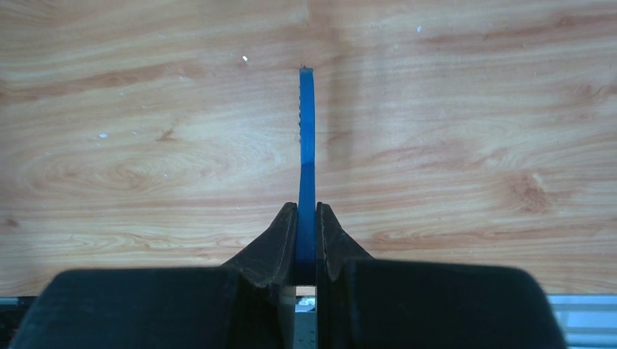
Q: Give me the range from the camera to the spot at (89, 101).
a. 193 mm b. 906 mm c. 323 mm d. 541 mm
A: c
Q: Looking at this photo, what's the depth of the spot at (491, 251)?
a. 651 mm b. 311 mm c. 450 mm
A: b
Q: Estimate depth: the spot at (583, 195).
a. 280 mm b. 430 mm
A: a
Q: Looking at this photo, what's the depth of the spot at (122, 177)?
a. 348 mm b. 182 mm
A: a
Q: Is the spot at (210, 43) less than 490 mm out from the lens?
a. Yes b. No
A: a
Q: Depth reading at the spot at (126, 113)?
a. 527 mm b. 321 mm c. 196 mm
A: b
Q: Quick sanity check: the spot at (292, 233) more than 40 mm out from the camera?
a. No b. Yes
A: b
